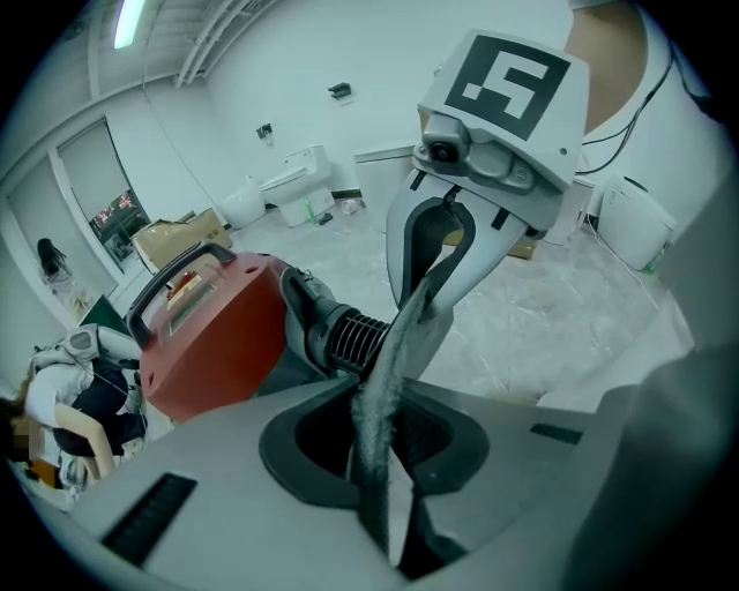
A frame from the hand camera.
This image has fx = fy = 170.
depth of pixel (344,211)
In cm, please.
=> 146.8 cm
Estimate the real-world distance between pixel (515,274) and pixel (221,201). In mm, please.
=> 3503 mm
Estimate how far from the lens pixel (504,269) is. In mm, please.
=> 667 mm
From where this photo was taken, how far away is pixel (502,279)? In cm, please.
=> 62.9 cm
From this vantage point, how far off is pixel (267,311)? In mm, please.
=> 128 mm
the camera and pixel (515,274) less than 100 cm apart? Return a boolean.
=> true
